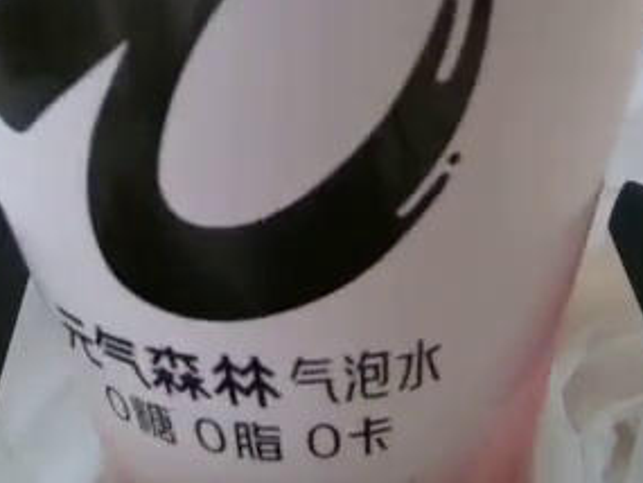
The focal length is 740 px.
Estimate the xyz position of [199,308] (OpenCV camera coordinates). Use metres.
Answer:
(-0.011, 0.006, 0.065)

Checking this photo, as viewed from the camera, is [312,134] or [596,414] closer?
[312,134]

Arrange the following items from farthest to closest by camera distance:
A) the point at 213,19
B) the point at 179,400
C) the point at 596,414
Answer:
1. the point at 596,414
2. the point at 179,400
3. the point at 213,19

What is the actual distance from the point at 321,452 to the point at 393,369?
0.01 m

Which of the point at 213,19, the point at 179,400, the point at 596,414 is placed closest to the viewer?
the point at 213,19

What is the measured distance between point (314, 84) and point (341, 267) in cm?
1.6

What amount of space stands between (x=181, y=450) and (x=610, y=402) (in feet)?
0.40

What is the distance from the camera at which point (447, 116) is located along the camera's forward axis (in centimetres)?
5.7

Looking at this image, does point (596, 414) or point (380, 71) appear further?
point (596, 414)

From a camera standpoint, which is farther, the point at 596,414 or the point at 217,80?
the point at 596,414

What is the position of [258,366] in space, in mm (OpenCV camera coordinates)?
(-6, 12, 68)

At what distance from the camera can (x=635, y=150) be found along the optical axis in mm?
170

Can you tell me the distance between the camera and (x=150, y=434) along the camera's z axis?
7.8 cm

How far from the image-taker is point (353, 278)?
63 millimetres

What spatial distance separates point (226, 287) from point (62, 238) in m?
0.02

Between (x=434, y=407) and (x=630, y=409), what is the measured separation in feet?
0.35

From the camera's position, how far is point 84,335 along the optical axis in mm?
75

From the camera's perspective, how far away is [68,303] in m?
0.07

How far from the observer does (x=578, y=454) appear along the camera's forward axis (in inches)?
6.46

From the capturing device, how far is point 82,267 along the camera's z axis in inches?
2.68

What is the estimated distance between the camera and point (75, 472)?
0.15m

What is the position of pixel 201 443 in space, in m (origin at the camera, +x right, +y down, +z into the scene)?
(-0.012, 0.021, 0.075)

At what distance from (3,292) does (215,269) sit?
2.14 inches
